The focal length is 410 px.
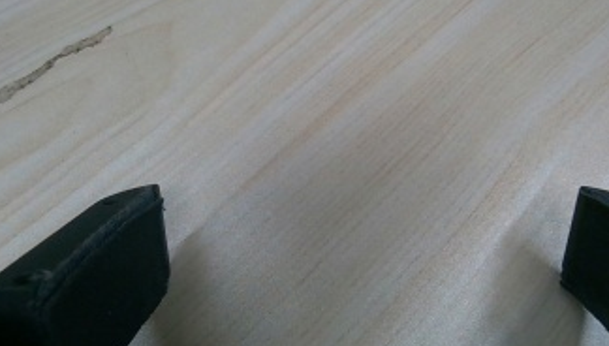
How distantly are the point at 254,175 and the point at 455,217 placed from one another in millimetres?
57

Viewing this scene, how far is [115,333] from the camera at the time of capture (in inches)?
2.80

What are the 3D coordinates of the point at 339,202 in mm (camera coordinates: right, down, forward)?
(10, 8, 112)

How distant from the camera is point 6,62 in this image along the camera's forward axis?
0.139 metres

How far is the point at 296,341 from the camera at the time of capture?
98mm

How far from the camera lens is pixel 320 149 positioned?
119 mm

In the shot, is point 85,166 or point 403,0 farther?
point 403,0

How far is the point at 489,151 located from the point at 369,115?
0.037 meters

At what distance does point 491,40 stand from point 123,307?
5.18 inches

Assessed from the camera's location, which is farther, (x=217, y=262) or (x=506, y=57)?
(x=506, y=57)

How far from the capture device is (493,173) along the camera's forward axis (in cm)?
11.3

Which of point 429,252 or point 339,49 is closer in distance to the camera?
point 429,252

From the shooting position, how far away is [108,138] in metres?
0.125

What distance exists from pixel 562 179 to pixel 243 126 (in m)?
0.094

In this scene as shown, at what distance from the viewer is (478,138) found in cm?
11.8

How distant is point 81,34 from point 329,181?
0.101m

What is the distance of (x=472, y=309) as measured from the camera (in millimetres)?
98

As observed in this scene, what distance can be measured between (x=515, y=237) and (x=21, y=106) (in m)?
0.151

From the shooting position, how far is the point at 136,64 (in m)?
0.136

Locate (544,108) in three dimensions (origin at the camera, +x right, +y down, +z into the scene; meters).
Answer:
(0.074, -0.020, 0.121)

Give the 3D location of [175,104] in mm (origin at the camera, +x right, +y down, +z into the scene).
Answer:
(-40, -21, 129)
